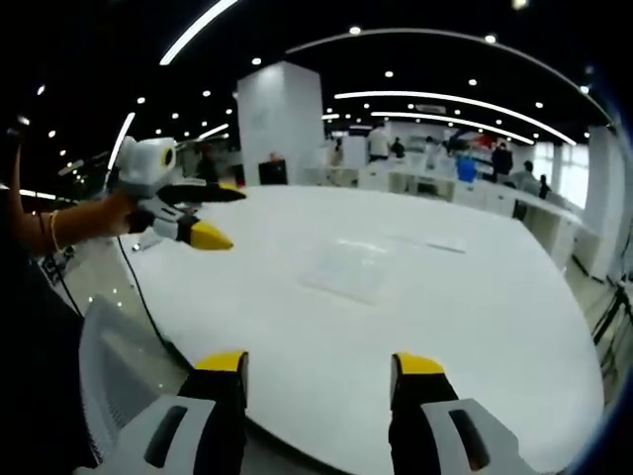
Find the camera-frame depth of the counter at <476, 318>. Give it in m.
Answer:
0.293 m
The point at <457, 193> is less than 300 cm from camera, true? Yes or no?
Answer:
yes
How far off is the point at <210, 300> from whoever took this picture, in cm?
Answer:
39.0 cm
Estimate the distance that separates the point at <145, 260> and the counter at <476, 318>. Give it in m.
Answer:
0.948 m
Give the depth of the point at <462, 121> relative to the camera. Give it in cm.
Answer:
385.4 cm
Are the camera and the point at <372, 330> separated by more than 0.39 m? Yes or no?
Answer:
no
